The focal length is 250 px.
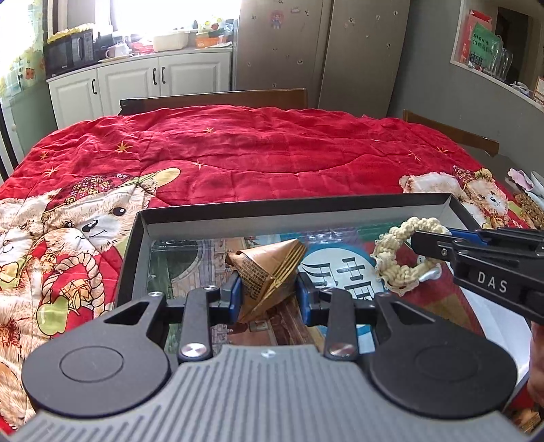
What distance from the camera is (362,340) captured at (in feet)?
0.49

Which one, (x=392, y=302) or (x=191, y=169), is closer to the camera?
(x=392, y=302)

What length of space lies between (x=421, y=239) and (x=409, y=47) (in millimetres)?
1502

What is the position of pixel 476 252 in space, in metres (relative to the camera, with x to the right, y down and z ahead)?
(0.119, 0.021, 0.108)

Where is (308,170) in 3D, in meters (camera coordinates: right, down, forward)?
(0.049, -0.057, 0.309)

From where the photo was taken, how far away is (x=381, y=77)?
46.10 inches

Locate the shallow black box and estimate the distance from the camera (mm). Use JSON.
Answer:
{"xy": [292, 209], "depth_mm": 204}

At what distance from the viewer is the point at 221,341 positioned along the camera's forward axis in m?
0.14

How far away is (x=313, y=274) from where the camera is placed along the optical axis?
0.610ft

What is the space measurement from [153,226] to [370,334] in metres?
0.18

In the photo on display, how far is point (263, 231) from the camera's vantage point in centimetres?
20.6

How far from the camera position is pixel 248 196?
0.26 metres

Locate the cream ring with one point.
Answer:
(405,258)

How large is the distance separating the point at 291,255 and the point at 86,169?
30.4 centimetres

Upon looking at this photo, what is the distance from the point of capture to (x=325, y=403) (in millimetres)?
41

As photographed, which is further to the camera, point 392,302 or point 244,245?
point 244,245

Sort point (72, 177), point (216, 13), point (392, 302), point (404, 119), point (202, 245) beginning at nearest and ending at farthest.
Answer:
point (392, 302), point (202, 245), point (72, 177), point (404, 119), point (216, 13)

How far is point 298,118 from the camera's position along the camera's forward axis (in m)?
0.42

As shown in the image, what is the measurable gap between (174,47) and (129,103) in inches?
46.05

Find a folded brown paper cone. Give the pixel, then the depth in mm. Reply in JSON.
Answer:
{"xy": [269, 271], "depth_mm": 134}
